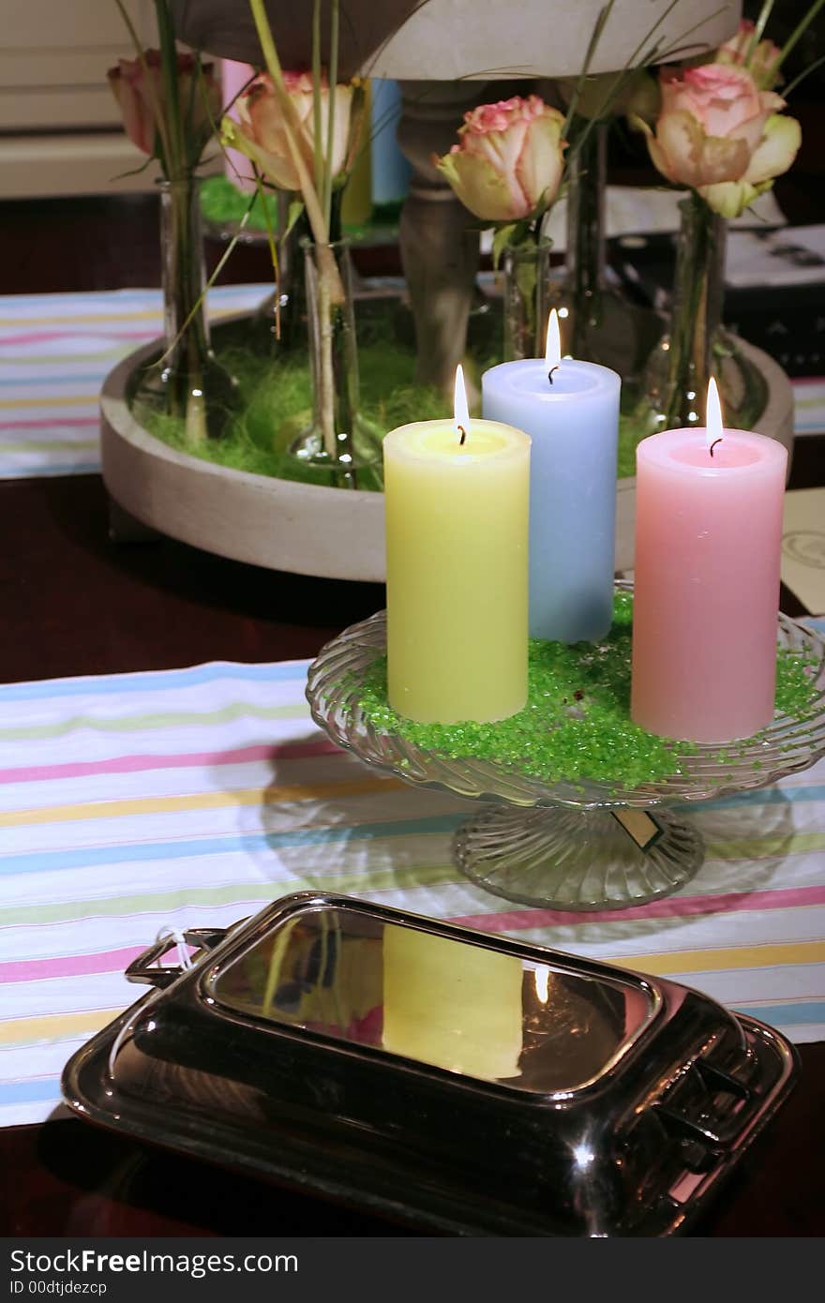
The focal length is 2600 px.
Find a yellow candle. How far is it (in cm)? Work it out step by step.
Location: (457, 568)
Opposite edges: (454, 722), (457, 420)
Size in the image = sqrt((457 - 454)^2 + (722 - 420)^2) = 302 px
Actual size: about 13.9 cm
Distance from the camera = focal length * actual size / size in the image = 2600 * 13.9 / 302 = 119.7 cm
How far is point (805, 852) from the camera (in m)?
1.292
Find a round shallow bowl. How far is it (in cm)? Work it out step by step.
Location: (293, 503)
Opposite edges: (116, 498), (788, 446)
Size in the image = sqrt((788 - 116)^2 + (498 - 446)^2) = 674 px
Actual size: about 39.8 cm
Distance from the camera = focal length * actual size / size in the image = 2600 * 39.8 / 674 = 153.5 cm
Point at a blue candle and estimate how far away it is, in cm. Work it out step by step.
Location: (564, 484)
Opposite edges: (551, 314), (580, 640)
Size in the image = sqrt((580 - 551)^2 + (640 - 314)^2) = 327 px
Actual size: about 15.9 cm
Distance from the camera = focal length * actual size / size in the image = 2600 * 15.9 / 327 = 126.4 cm
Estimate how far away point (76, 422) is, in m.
1.902
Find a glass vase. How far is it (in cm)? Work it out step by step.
Location: (591, 279)
Opposite edges: (583, 126), (624, 404)
Size in the image = sqrt((624 - 583)^2 + (404 - 126)^2) = 281 px
Actual size: about 19.6 cm
Distance from the camera = focal length * actual size / size in the image = 2600 * 19.6 / 281 = 181.4 cm
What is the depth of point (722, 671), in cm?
118.8
